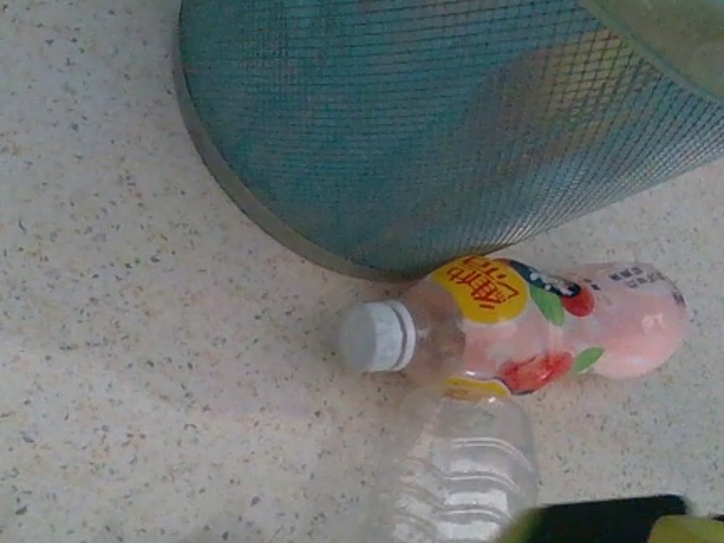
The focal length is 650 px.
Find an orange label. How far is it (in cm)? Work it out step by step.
Location: (488, 292)
Opposite edges: (459, 258), (512, 319)
Apparent size = √((512 − 459)² + (319 − 258)²) = 81 px
Actual size ≈ 3.7 cm
Distance = focal length × actual size ÷ apparent size = 650 × 3.7 ÷ 81 = 29.7 cm
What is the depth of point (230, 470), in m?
0.276
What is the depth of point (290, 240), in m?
0.317
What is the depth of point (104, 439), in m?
0.257
